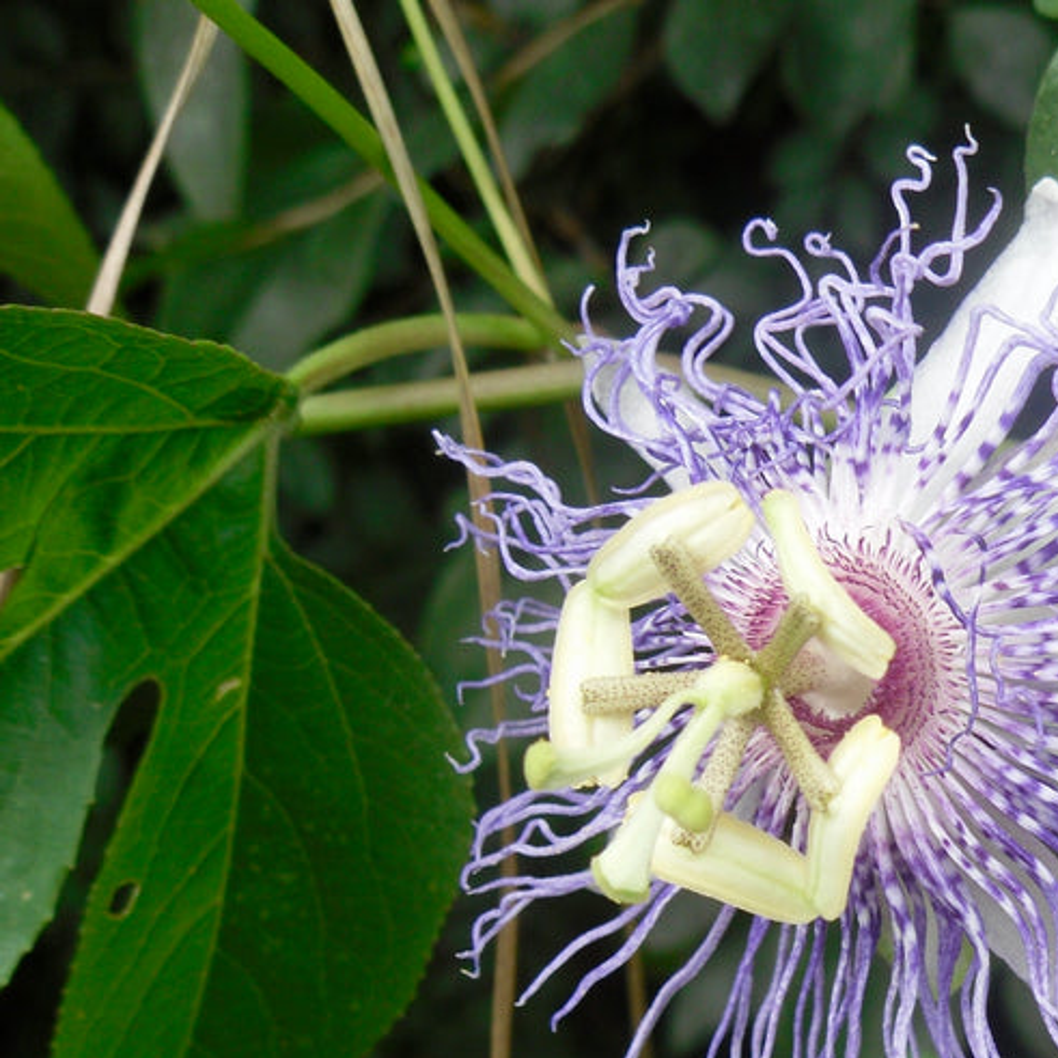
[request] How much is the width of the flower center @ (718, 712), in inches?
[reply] 1.0 inches
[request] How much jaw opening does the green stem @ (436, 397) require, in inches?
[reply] 0.1 inches
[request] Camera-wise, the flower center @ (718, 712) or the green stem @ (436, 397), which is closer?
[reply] the flower center
